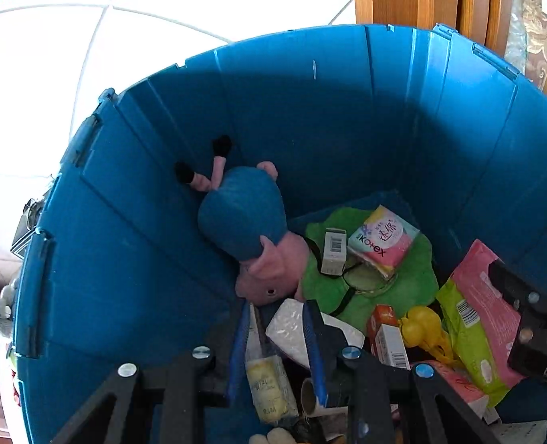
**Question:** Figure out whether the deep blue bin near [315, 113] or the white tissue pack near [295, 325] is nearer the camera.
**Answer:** The closer one is the white tissue pack.

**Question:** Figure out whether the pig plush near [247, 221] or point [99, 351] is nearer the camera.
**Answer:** The closer one is point [99, 351].

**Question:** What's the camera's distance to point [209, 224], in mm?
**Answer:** I'd estimate 255 mm.

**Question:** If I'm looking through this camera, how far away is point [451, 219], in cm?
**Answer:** Depth: 27.0 cm.

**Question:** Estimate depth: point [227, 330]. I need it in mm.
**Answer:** Around 87 mm.

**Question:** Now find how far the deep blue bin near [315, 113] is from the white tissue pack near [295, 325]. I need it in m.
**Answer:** 0.219 m or so.

